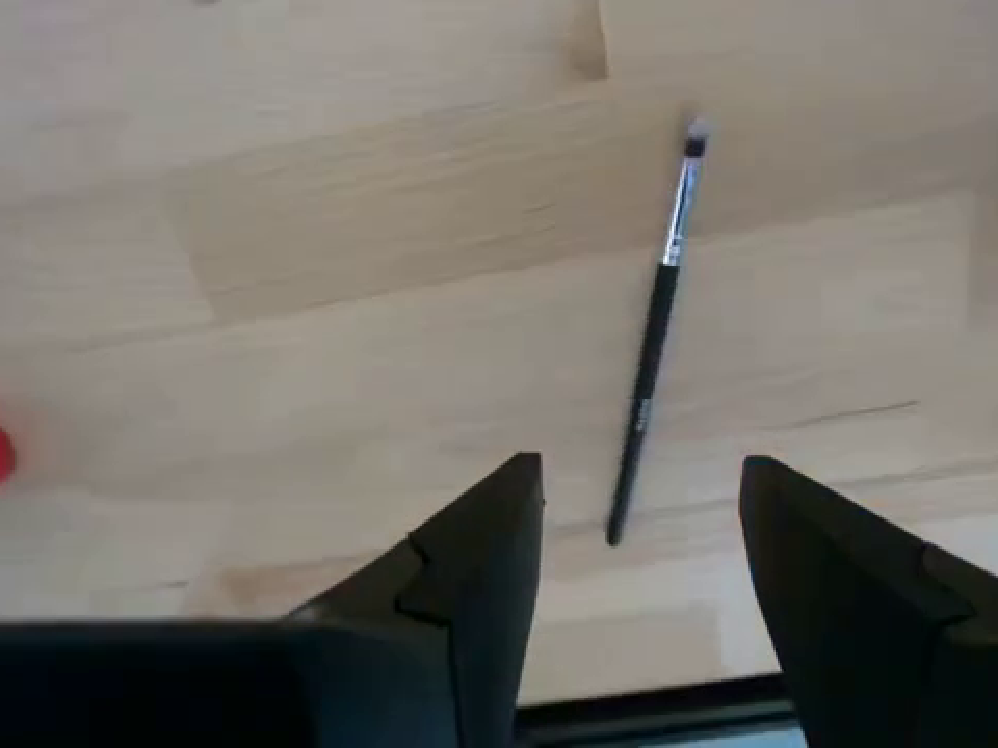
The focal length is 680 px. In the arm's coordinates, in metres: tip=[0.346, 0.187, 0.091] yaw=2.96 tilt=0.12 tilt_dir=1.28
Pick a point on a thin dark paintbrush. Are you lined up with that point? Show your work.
Thin dark paintbrush: at (651, 335)
Spot straight below the gripper: (626, 270)
Gap right in the picture ≈ 0.008 m
Gap up in the picture ≈ -0.021 m
Picture right, in the arm's axes = (cos(yaw), sin(yaw)) = (cos(2.96), sin(2.96)) = (-0.984, 0.181)
Picture up, in the arm's axes = (-sin(yaw), cos(yaw)) = (-0.181, -0.984)
Move = gap right · picture right + gap up · picture up = 0.008 · (-0.984, 0.181) + (-0.021) · (-0.181, -0.984) = (-0.004, 0.022) m
New position = tip + move = (0.346, 0.187) + (-0.004, 0.022) = (0.342, 0.209) m
Length of the move = √((-0.004)² + 0.022²) = 0.022 m
Lined up (within 0.02 m)? 0.022 ≥ 0.02, so no
